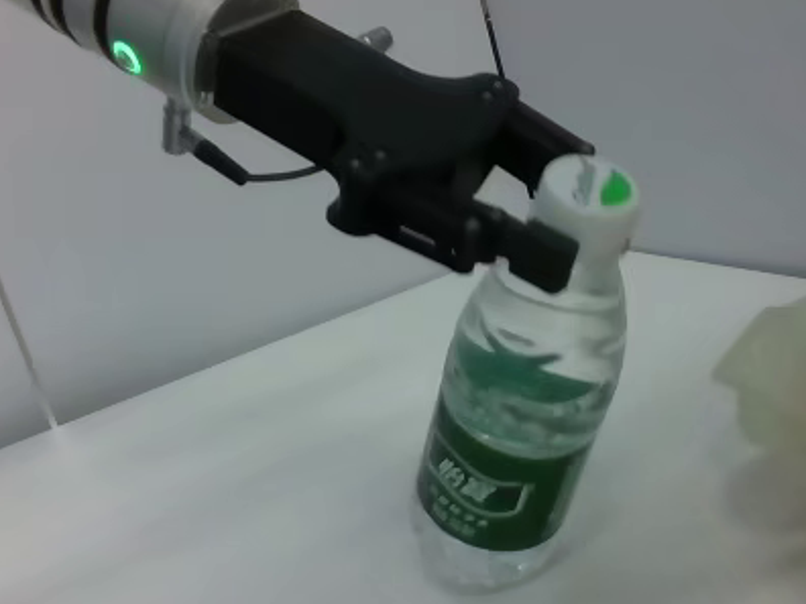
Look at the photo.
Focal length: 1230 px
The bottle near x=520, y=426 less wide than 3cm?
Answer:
no
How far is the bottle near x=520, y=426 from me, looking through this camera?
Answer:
17.0in
